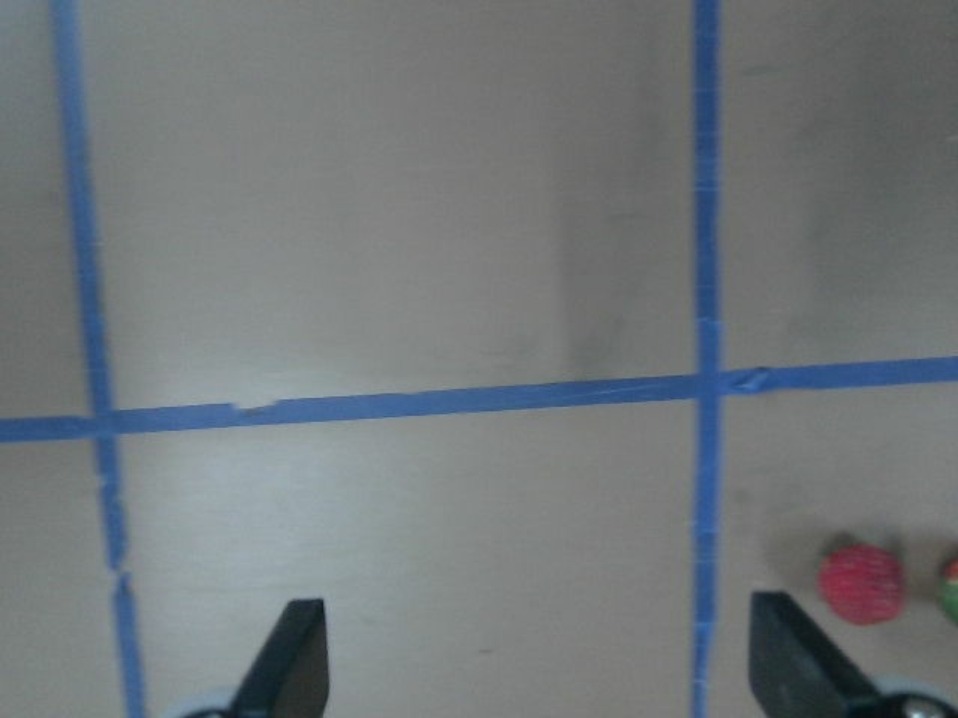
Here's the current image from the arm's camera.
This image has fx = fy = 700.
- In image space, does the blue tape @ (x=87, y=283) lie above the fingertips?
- Yes.
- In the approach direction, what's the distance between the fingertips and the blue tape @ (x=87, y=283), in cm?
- Ignoring sideways offset, the blue tape @ (x=87, y=283) is ahead of the fingertips along the gripper's axis by 11.8 cm.
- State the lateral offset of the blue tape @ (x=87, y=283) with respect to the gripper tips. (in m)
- With respect to the gripper tips, the lateral displacement of the blue tape @ (x=87, y=283) is 0.168 m left.
